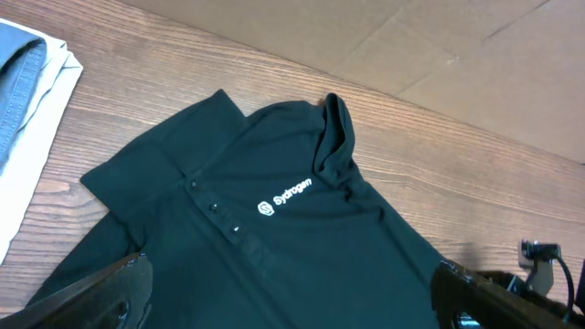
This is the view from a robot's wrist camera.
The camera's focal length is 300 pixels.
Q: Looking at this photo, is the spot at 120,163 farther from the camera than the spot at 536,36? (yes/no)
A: No
